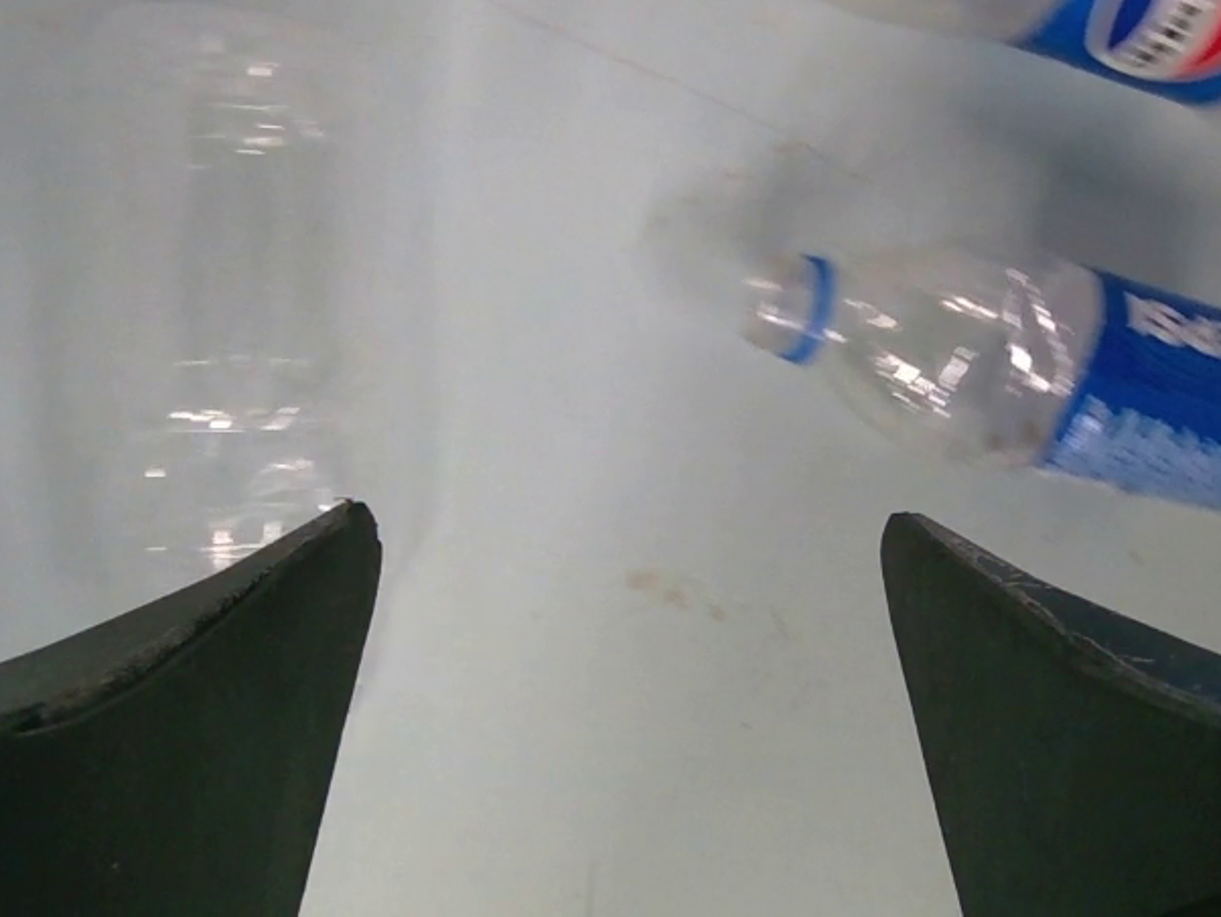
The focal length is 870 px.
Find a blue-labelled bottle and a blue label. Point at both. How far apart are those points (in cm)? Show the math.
Blue-labelled bottle: at (1009, 354), depth ≈ 24.5 cm
Blue label: at (1177, 19), depth ≈ 24.0 cm
Offset in the image plane ≈ 10.4 cm
Depth offset = 24.5 − 24.0 = 0.5 cm
Total distance = √(offset in the image plane² + depth offset²) = √(10.4² + 0.5²) = 10.4 cm
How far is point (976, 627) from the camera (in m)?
0.110
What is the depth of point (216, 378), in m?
0.245
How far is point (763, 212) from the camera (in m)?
0.271
